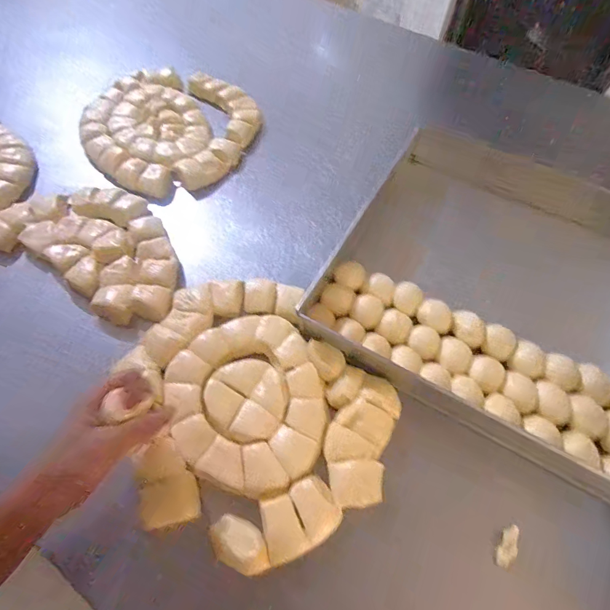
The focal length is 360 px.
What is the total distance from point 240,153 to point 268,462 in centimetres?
50.3

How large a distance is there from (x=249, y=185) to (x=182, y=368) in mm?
337

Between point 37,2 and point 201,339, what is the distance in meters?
1.249

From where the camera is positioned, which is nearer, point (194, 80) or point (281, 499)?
point (281, 499)

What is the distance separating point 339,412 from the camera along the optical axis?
0.399 m

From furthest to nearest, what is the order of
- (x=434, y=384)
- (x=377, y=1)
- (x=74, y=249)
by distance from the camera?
1. (x=377, y=1)
2. (x=74, y=249)
3. (x=434, y=384)

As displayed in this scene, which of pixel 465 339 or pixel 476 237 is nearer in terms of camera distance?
pixel 465 339

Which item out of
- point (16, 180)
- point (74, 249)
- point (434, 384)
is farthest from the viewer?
point (16, 180)

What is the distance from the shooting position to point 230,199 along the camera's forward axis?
58.3 centimetres

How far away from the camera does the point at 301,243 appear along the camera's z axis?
21.63 inches

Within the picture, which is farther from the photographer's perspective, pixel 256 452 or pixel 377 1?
pixel 377 1

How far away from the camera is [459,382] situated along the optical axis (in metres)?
0.419

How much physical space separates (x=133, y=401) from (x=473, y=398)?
0.352 meters

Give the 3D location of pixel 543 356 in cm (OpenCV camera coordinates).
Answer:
(29.0, 6.3, 43.9)

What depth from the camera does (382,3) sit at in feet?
6.341

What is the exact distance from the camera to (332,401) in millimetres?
403

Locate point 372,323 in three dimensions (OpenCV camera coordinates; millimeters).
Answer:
(86, 23, 459)

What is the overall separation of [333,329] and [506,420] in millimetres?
213

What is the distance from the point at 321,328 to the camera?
1.442 feet

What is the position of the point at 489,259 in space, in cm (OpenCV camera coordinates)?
(37.3, -9.2, 72.9)

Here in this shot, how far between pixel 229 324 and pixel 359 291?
0.569ft

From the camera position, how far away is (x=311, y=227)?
0.568 m

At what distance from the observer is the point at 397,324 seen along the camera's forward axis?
44.9 cm
